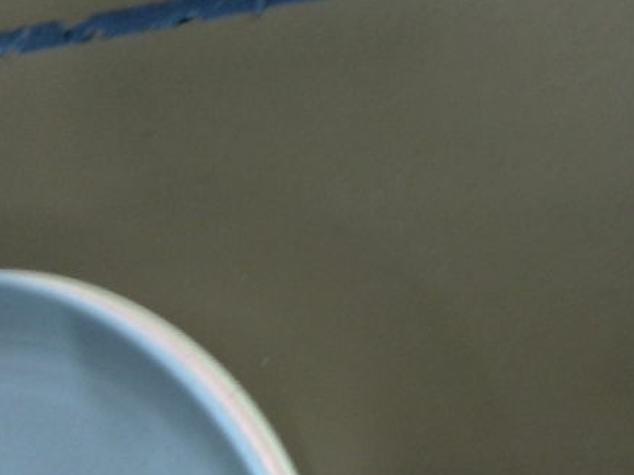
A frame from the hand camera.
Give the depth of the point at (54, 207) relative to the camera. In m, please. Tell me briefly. The point at (54, 207) sits about 0.258m away.
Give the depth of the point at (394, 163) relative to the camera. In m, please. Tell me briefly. The point at (394, 163) sits about 0.225m away.
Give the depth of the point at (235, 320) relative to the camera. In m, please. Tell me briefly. The point at (235, 320) sits about 0.236m away.
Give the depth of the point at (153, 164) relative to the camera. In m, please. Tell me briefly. The point at (153, 164) sits about 0.248m away.
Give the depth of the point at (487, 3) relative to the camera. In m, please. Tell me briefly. The point at (487, 3) sits about 0.219m away.
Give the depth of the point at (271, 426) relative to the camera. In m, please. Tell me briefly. The point at (271, 426) sits about 0.232m away.
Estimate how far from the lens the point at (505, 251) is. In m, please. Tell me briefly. The point at (505, 251) sits about 0.214m away.
